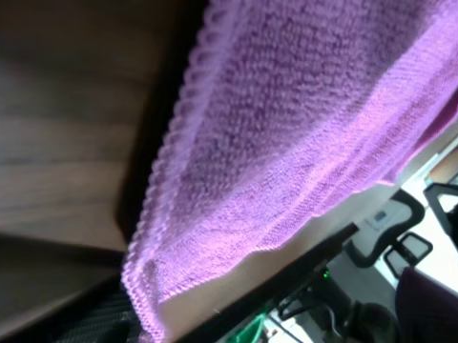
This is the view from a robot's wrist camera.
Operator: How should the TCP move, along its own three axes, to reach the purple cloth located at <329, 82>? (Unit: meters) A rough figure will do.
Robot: Shift 0.02m right, 0.06m up and 0.01m forward.
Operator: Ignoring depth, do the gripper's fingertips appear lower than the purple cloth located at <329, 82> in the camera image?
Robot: Yes.
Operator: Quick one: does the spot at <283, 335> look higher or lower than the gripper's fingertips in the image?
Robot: The spot at <283, 335> is lower in the image.
